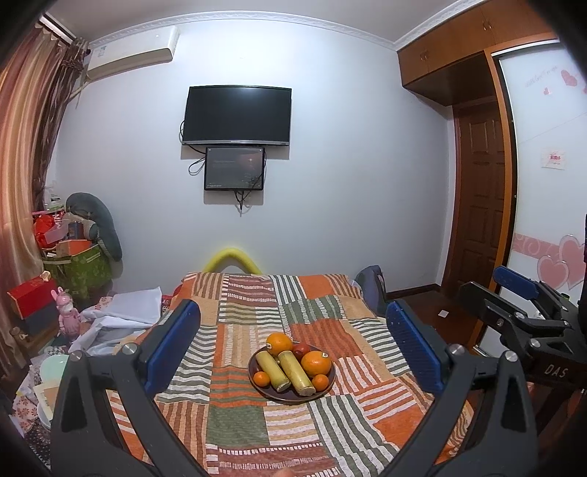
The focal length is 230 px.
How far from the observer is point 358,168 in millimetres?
1662

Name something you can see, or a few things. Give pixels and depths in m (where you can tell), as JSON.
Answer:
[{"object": "patchwork cloth", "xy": [235, 422], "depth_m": 0.294}, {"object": "dark round plate", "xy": [259, 389], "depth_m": 0.374}, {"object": "pink toy", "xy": [68, 312]}]

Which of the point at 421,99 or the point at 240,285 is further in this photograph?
the point at 421,99

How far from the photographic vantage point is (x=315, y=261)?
173.7 cm

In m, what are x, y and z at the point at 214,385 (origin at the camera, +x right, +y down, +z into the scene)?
(-0.170, 0.315, 0.380)

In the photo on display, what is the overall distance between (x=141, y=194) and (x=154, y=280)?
65.1 cm

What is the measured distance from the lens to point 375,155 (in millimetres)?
1670

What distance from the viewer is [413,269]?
201.7cm

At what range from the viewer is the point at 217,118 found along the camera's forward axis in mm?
1282

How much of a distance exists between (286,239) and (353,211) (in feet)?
1.85

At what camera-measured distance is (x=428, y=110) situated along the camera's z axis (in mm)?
1708

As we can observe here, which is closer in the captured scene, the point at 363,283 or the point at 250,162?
the point at 250,162

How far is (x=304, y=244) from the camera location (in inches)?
66.38

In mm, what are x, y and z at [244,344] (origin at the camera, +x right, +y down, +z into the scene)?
(-134, 286, 541)

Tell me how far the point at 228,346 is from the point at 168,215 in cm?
122.4

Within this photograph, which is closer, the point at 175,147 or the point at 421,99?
the point at 175,147

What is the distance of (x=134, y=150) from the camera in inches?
48.79

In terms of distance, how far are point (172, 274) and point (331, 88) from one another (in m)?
1.87
